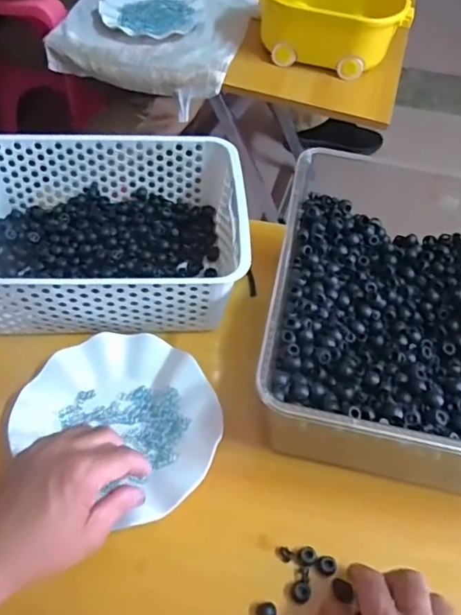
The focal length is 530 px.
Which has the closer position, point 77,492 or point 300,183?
point 77,492

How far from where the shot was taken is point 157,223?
626mm

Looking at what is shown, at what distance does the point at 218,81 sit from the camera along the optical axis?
849 mm

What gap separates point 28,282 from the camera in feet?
1.56

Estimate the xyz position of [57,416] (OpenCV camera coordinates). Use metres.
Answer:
(-0.164, 0.103, 0.506)

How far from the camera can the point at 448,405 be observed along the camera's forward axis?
460 millimetres

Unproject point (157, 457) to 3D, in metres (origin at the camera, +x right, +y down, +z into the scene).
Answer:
(-0.067, 0.138, 0.492)

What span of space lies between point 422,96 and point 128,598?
1794 mm

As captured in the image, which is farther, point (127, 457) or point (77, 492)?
point (127, 457)

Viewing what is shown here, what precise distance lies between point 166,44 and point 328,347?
65.6cm

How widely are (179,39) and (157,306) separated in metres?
0.59

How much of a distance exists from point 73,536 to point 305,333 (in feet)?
0.83

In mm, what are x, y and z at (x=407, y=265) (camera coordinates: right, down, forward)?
(188, -45, 570)

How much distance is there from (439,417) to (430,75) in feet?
5.53

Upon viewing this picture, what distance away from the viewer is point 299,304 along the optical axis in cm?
50.8

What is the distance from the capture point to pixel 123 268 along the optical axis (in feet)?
1.94

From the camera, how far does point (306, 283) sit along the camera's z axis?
1.738 ft

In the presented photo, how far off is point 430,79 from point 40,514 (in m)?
1.87

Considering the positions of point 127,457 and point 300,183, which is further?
point 300,183

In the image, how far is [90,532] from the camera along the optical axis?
377 mm

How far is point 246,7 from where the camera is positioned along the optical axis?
3.211ft

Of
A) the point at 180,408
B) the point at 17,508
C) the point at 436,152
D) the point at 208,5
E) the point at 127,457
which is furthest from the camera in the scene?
the point at 436,152

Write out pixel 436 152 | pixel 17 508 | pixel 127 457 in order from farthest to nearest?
pixel 436 152, pixel 127 457, pixel 17 508
